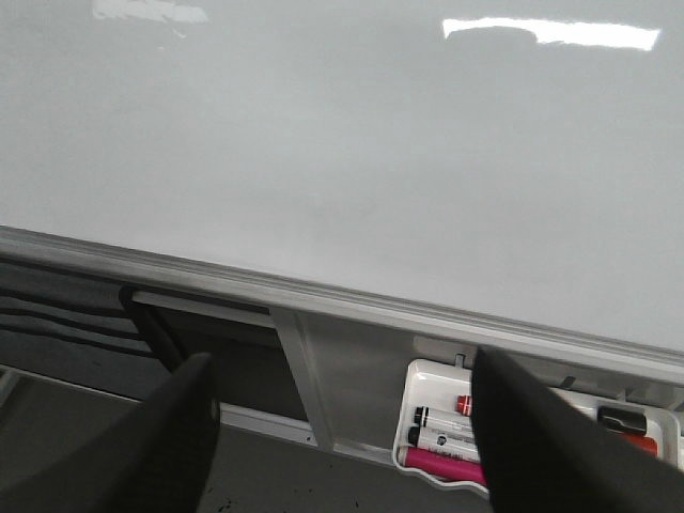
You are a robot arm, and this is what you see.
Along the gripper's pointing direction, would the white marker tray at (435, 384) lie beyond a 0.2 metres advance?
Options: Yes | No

Yes

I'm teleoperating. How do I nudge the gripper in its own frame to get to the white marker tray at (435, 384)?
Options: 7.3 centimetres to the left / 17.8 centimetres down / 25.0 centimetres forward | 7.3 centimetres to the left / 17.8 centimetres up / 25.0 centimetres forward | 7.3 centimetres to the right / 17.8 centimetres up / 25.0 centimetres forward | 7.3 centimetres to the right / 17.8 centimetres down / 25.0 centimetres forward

7.3 centimetres to the right / 17.8 centimetres down / 25.0 centimetres forward

